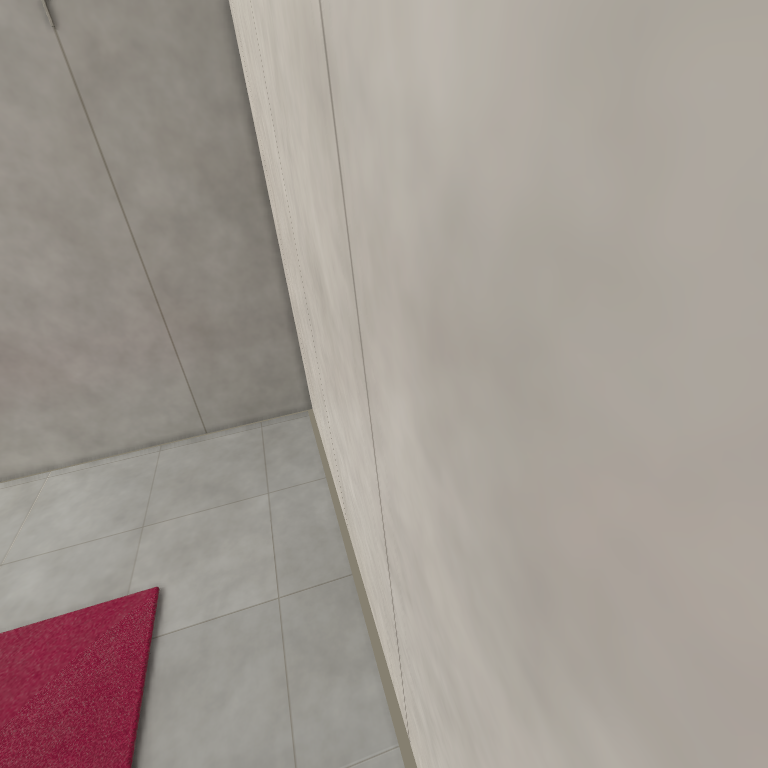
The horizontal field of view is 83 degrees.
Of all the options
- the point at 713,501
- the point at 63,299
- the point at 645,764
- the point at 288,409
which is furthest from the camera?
the point at 288,409

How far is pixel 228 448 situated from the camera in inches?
75.14

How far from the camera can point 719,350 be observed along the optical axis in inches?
3.24

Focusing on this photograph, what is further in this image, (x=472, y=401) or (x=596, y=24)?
(x=472, y=401)

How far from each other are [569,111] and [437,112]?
0.268 ft

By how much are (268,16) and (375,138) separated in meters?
0.487

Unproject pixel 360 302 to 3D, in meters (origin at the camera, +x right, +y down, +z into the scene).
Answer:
(-0.022, -0.076, 0.403)

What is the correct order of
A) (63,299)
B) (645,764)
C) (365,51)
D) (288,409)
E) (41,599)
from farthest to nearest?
1. (288,409)
2. (63,299)
3. (41,599)
4. (365,51)
5. (645,764)

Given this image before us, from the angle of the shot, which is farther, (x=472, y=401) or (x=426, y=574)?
(x=426, y=574)

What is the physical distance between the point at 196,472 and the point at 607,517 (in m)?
1.894

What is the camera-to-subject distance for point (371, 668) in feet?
3.604

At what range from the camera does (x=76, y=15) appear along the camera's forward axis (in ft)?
4.077

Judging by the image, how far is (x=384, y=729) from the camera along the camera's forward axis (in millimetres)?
987

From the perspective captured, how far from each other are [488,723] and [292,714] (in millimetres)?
957

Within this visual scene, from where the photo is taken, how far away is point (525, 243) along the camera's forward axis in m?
0.135

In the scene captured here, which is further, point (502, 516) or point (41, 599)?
point (41, 599)

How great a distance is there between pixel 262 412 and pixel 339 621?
1090 millimetres

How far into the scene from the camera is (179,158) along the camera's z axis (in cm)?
147.7

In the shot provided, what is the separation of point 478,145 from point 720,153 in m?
0.088

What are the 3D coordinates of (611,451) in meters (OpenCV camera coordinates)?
(0.062, 0.018, 0.118)

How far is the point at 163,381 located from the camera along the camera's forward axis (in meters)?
1.837

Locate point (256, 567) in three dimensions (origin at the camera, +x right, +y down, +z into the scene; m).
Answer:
(-0.406, 0.585, 1.379)

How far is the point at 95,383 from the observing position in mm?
1758
